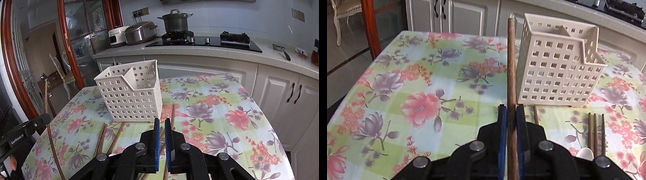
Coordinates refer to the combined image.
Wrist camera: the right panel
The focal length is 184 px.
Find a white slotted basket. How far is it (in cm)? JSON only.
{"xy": [557, 72], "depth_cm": 29.3}
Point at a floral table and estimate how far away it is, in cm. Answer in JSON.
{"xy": [400, 78], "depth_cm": 34.5}
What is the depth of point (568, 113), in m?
0.33
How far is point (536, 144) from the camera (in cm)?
7.6
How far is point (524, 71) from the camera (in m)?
0.29
